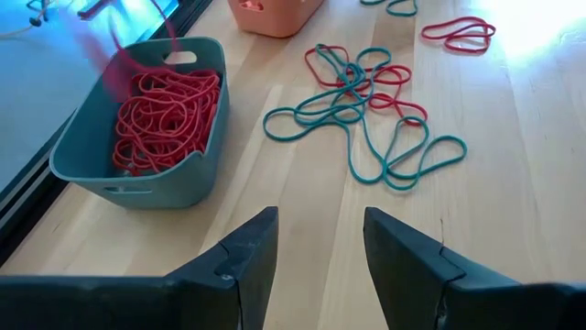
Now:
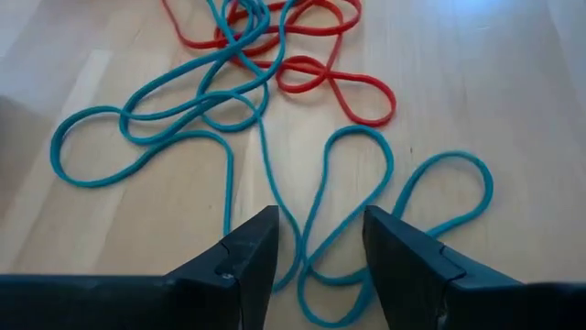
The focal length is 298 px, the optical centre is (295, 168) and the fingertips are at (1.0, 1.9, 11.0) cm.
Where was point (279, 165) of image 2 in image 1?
[372, 137]
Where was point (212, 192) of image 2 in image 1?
[340, 146]
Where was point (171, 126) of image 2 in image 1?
[319, 118]
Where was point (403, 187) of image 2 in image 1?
[427, 146]
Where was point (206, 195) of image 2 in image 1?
[337, 147]
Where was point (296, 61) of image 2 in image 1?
[378, 95]
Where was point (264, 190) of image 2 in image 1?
[364, 146]
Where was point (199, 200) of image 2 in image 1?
[334, 149]
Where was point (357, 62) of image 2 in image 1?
[408, 98]
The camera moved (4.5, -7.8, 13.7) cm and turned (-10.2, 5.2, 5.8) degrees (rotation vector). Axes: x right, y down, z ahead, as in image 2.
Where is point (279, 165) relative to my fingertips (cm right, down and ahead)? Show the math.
In image 1: (372, 137)
Lens distortion: small
With the camera's turn undone = (372, 137) rotated by (10.2, -5.2, -5.8) degrees = (340, 76)
Disparity in y = 76 - 165 = -89 px
Pixels from centre = 76 - 168 = -92 px
Depth = (focal length * move down - pixels from centre * move ahead) / disparity = (298 * (-7.8) - (-92) * 13.7) / (-89) = (-2324.4 - (-1260.4)) / (-89) = -1064 / (-89) = 12.0 cm
Right of the camera = (x - centre x) * depth / focal length = (279 - 295) * 12.0 / 298 = -0.6 cm
Down from the camera = (y - centre y) * depth / focal length = (165 - 168) * 12.0 / 298 = -0.1 cm
From the fingertips = (right, down, depth) - fingertips = (-0.6, -0.1, 12.0) - (1.0, 1.9, 11.0) = (-1.6, -2.0, 1.0) cm
Would the fingertips close on that exact spot? no
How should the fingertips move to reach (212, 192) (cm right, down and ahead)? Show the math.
In image 1: (340, 146)
Lens distortion: small
With the camera's turn undone = (340, 146) rotated by (10.2, -5.2, -5.8) degrees = (308, 89)
Disparity in y = 89 - 192 = -103 px
Pixels from centre = 89 - 168 = -79 px
Depth = (focal length * move down - pixels from centre * move ahead) / disparity = (298 * (-7.8) - (-79) * 13.7) / (-103) = (-2324.4 - (-1082.3)) / (-103) = -1242.1 / (-103) = 12.1 cm
Right of the camera = (x - centre x) * depth / focal length = (212 - 295) * 12.1 / 298 = -3.4 cm
Down from the camera = (y - centre y) * depth / focal length = (192 - 168) * 12.1 / 298 = 1.0 cm
From the fingertips = (right, down, depth) - fingertips = (-3.4, 1.0, 12.1) - (1.0, 1.9, 11.0) = (-4.4, -0.9, 1.1) cm
Would the fingertips close on that exact spot? maybe
